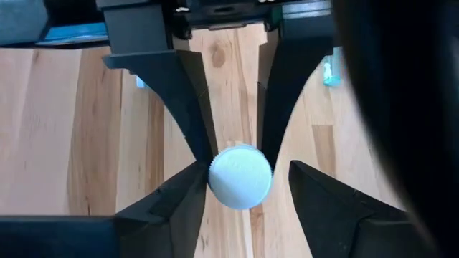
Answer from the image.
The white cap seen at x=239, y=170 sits 2 cm from the gripper's fingertips.
